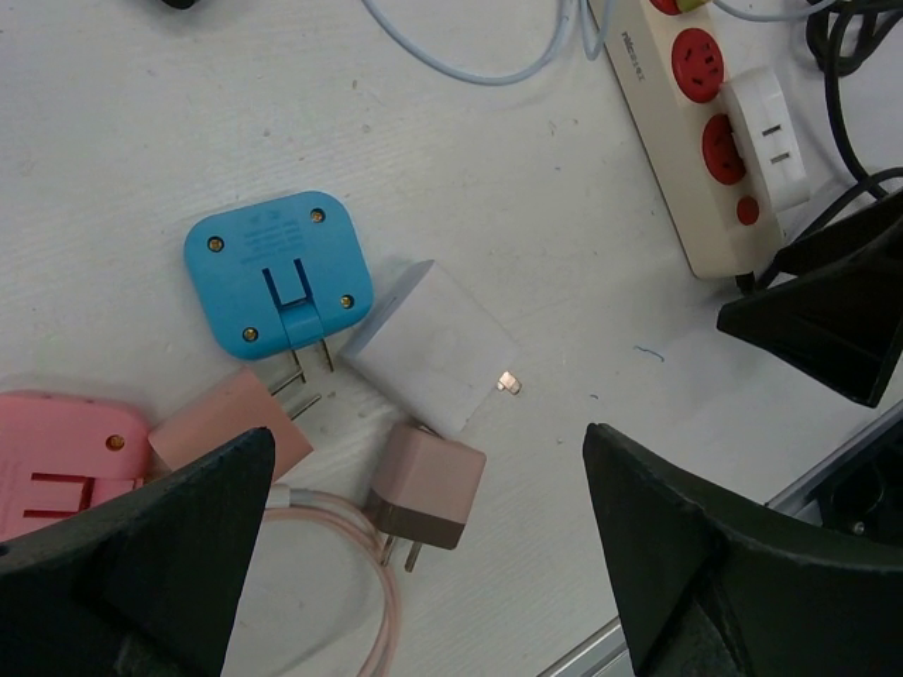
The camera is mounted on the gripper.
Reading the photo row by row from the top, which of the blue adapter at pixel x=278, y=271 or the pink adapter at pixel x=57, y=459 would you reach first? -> The blue adapter
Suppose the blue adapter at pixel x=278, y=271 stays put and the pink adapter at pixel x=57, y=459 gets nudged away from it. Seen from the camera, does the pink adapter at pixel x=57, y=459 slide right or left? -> Left
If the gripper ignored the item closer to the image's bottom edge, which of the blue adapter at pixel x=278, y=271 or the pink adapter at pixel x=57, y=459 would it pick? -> The blue adapter
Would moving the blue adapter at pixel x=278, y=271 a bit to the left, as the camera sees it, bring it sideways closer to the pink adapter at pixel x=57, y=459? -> Yes
